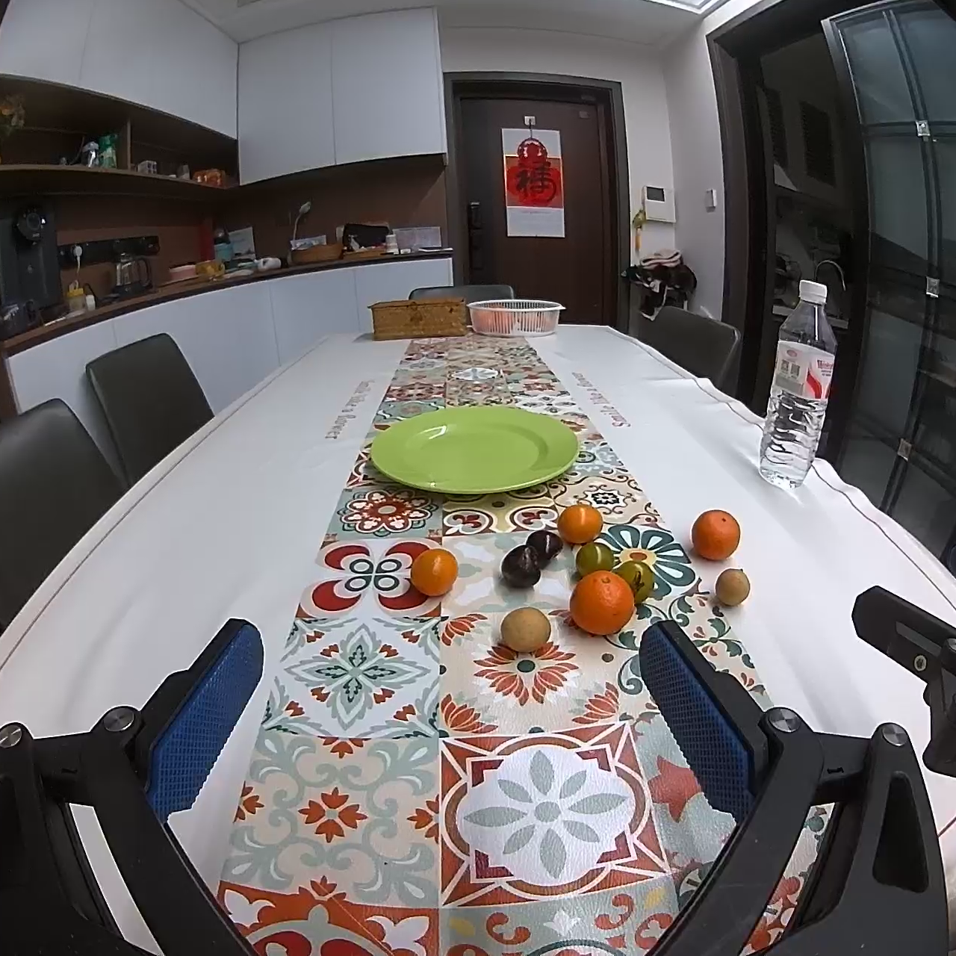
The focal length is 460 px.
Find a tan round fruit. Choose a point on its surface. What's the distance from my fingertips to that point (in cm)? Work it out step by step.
Where the fingertips would meet: at (450, 612), depth ≈ 13.1 cm
Tan round fruit: at (524, 627), depth ≈ 24.9 cm
Forward = object depth − fingertip depth = 24.9 − 13.1 = 11.8 cm
Right of the fingertips ≈ 4.2 cm
Down from the fingertips ≈ 4.1 cm
Total distance = √(forward² + right² + down²) = √(11.8² + 4.2² + 4.1²) = 13.2 cm
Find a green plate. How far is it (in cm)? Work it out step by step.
Location: (458, 448)
Edge pixels: (371, 450), (578, 450)
Apparent span = 578 − 371 = 207 px
Actual span ≈ 21.4 cm
Depth = focal length × actual span / apparent span = 460 × 21.4 / 207 = 47.6 cm
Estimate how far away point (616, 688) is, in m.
0.227
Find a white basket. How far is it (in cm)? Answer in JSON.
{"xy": [500, 317], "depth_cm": 112.6}
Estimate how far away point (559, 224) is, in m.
2.212
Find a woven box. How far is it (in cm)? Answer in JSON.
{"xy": [425, 317], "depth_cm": 115.3}
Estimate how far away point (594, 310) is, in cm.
243.7
